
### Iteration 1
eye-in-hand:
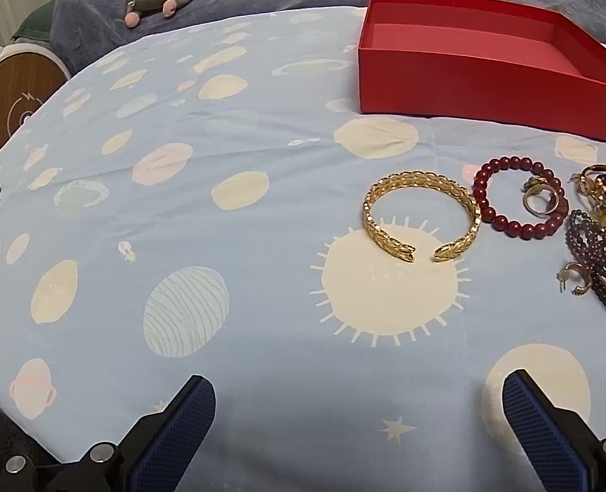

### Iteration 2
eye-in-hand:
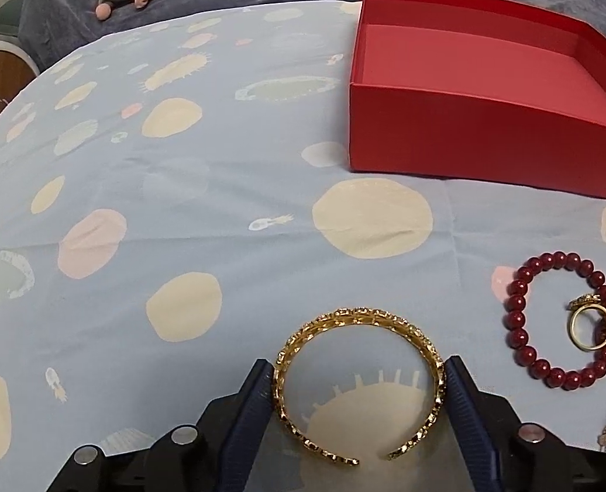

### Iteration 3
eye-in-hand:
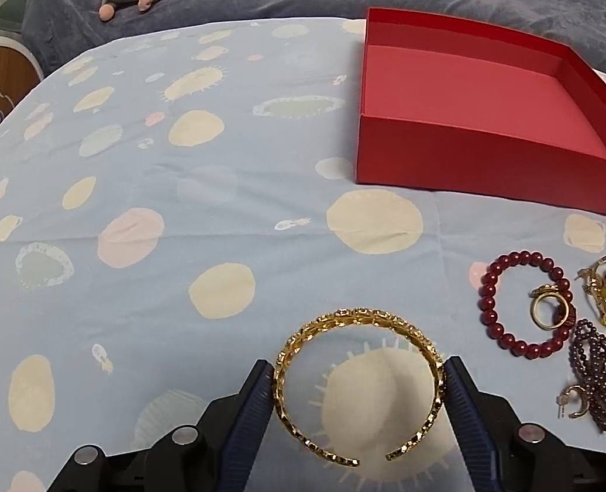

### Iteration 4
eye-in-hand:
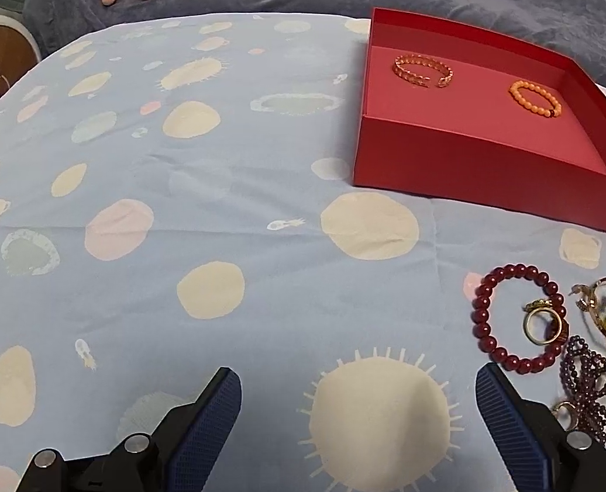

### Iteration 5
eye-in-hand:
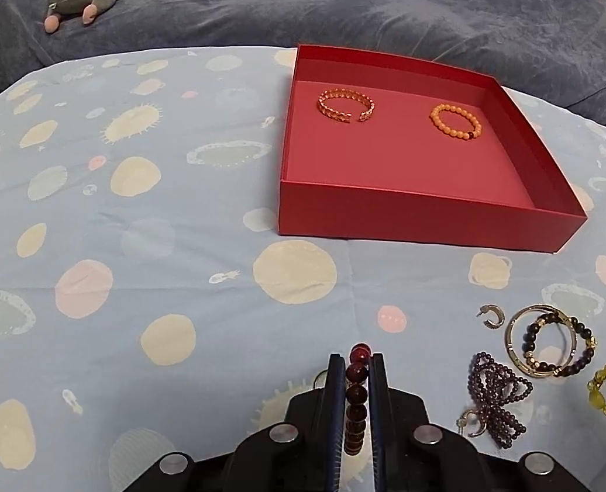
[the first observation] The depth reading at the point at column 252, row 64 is 13.1 inches.
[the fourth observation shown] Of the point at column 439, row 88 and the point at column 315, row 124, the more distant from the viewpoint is the point at column 439, row 88.
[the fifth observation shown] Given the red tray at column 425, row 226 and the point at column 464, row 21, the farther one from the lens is the point at column 464, row 21.
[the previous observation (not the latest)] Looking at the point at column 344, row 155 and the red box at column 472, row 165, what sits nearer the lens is the red box at column 472, row 165.
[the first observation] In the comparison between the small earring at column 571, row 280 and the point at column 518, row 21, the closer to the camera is the small earring at column 571, row 280.
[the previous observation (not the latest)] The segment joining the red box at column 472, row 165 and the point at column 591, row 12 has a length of 49.3 inches.
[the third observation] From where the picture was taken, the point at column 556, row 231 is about 7.4 inches away.
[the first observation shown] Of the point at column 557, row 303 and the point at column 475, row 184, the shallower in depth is the point at column 557, row 303.
